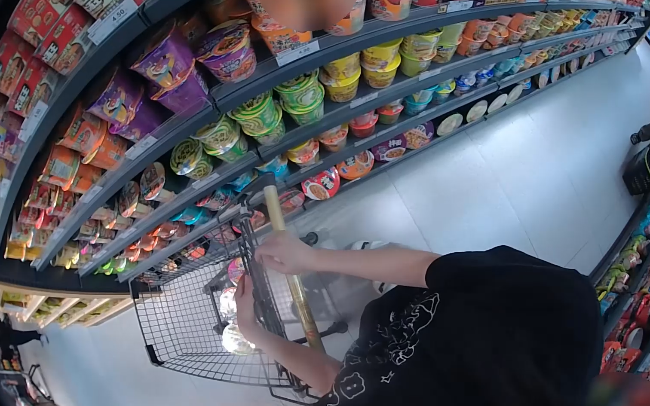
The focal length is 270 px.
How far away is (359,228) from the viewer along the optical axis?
1441 millimetres

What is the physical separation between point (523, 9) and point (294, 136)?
3.319 ft

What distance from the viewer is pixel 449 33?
2.234ft

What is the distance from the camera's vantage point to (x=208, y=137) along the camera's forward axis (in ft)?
2.16

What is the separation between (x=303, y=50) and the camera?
1.717 feet

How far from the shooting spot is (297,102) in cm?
70.0

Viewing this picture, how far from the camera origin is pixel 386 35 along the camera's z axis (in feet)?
1.92

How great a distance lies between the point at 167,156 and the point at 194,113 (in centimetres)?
29.7

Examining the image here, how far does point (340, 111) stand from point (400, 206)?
2.674ft

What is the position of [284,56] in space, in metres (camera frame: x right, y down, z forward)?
(-0.098, -0.322, 0.518)

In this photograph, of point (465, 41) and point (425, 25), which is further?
point (465, 41)

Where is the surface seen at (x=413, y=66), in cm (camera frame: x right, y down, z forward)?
(29.3, -46.6, 77.7)

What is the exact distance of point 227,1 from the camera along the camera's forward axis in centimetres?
51.5

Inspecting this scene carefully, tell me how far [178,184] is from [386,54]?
2.607 feet

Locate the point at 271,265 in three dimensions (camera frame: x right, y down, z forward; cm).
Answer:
(-9.7, 11.1, 45.7)

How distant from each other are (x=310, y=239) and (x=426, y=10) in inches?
44.21

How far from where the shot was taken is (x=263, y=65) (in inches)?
21.57

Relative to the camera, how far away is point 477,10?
538 millimetres

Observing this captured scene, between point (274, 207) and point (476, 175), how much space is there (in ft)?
4.64

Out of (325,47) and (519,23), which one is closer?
(325,47)
